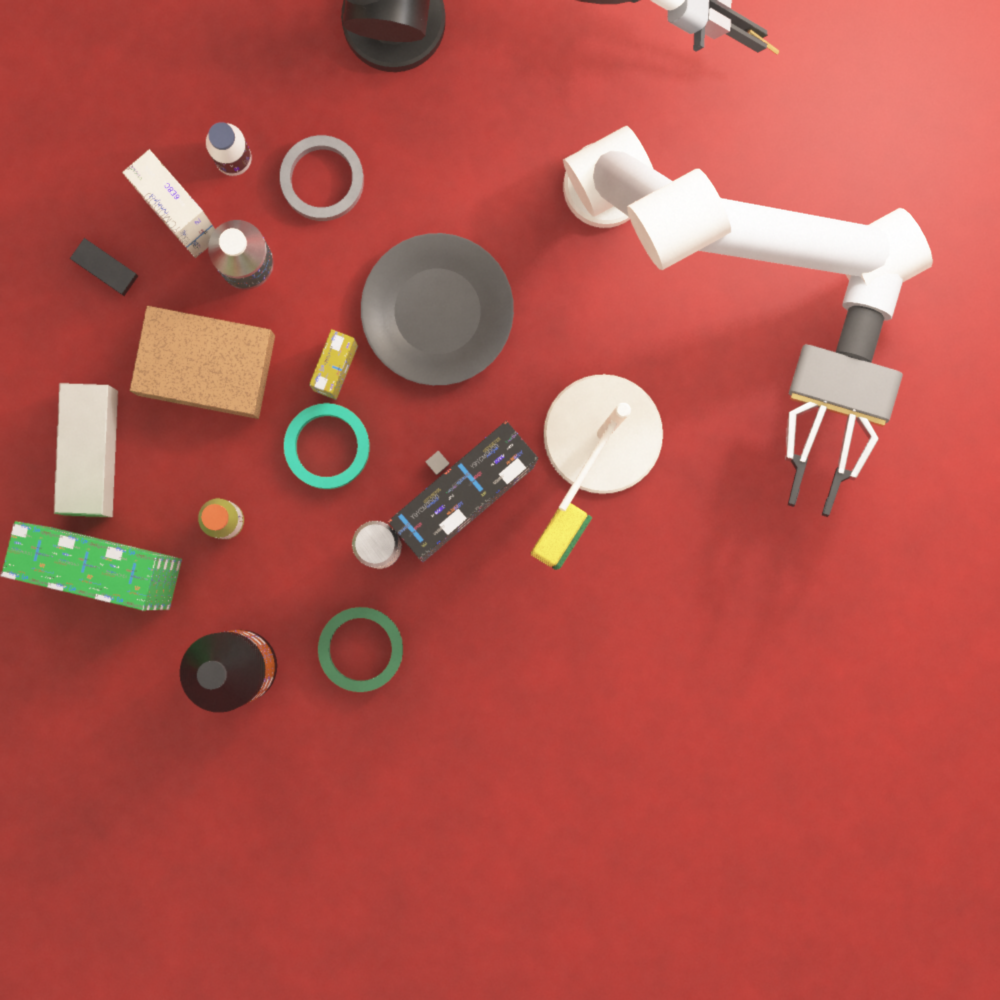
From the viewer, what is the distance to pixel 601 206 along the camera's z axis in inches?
100.98

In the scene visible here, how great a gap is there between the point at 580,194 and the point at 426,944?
0.917m

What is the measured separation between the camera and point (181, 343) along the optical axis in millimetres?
2605

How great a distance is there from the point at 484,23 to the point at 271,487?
626 mm

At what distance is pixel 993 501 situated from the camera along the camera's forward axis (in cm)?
267.5

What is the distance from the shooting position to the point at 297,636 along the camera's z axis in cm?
265.5

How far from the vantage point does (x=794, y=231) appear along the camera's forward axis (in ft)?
7.852

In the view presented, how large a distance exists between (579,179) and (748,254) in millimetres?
269

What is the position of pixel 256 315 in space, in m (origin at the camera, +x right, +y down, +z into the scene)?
(-0.297, -0.225, 2.672)

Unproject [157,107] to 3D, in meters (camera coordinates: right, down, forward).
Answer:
(-0.419, -0.480, 2.681)

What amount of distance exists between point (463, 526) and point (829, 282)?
542mm

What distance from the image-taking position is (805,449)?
249.5 centimetres

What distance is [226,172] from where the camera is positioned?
8.735 feet

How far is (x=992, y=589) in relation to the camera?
2.671 m
